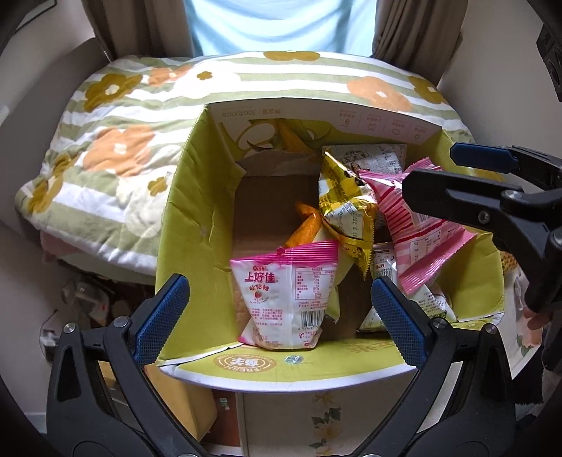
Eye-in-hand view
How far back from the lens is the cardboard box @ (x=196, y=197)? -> About 199 millimeters.
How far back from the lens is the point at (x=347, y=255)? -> About 205 millimeters.
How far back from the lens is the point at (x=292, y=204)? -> About 296 millimeters.
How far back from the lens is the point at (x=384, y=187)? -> About 191 millimeters.
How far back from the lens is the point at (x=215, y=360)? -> About 133 millimeters.
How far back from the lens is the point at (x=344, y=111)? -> About 228 millimeters.
